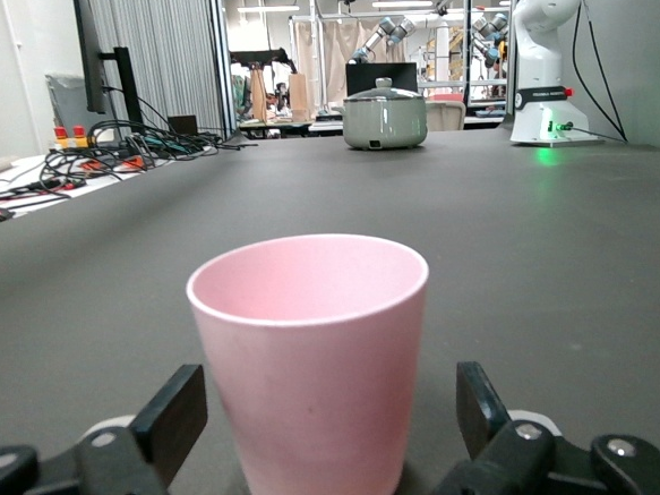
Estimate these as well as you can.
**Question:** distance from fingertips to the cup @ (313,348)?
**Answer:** I'd put it at 2.7 in.

